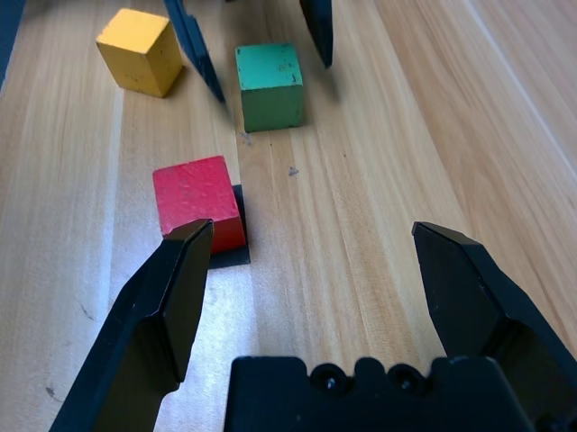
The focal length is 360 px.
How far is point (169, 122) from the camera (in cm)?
26.2
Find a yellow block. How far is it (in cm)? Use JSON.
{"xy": [141, 50], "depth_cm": 23.9}
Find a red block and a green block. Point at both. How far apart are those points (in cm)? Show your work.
Red block: at (197, 202), depth ≈ 18.5 cm
Green block: at (268, 83), depth ≈ 22.8 cm
Difference in the image plane ≈ 8.6 cm
Depth difference = 22.8 − 18.5 = 4.3 cm
Distance = √(difference in the image plane² + depth difference²) = √(8.6² + 4.3²) = 9.6 cm
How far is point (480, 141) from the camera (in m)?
0.258
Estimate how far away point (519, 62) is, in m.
0.301
